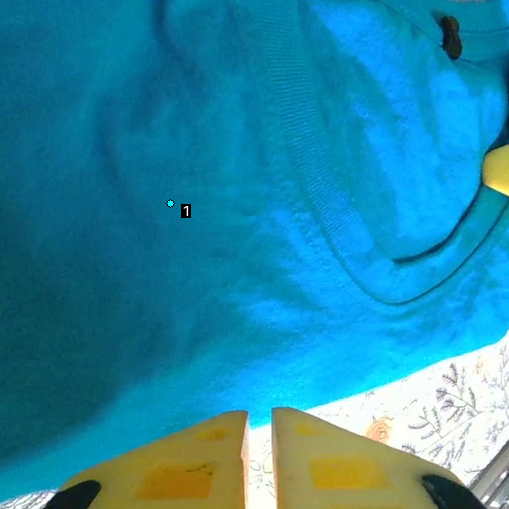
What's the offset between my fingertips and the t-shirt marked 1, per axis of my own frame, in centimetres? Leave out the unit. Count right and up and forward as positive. [-2.4, 3.7, 4.3]
